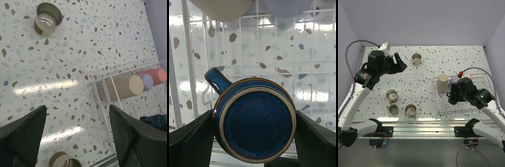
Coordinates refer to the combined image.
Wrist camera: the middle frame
What's the depth of the spot at (333, 122) in this frame? Answer in centimeters. No need to be exact.
Answer: 30
What depth does the camera see the handle at pixel (217, 80) at? Answer in centimeters. No need to be exact.
Answer: 15
So how far away from us is the spot at (288, 128) in this picture? Answer in centimeters. No need to be exact.
Answer: 11
Report the point-to-point distance between the spot at (333, 122) and the handle at pixel (217, 80). Answer in centimeters. No need to be exact.
Answer: 25
At what distance from the camera does the spot at (316, 77) appear? Answer in centimeters. No need to be exact.
Answer: 30
Estimate depth: the spot at (204, 86). Answer in centimeters. No need to be exact.
Answer: 33
How far from the spot at (231, 165) is the spot at (248, 70)? Answer in centimeters. No need to be exact.
Answer: 20
